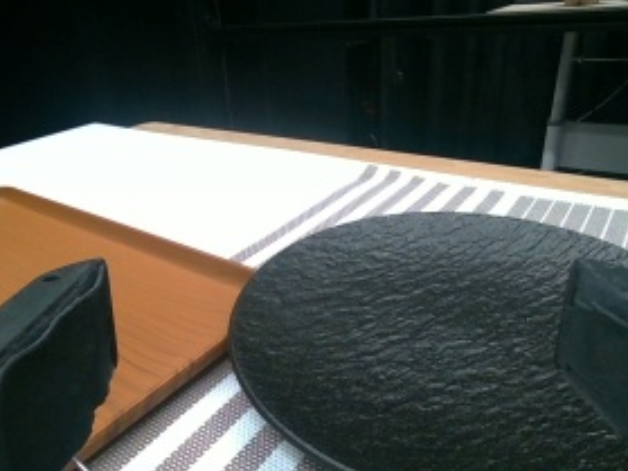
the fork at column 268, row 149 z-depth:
No fork in view
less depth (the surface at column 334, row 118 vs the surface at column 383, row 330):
The surface at column 383, row 330
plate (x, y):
column 419, row 339
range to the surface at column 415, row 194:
405 millimetres
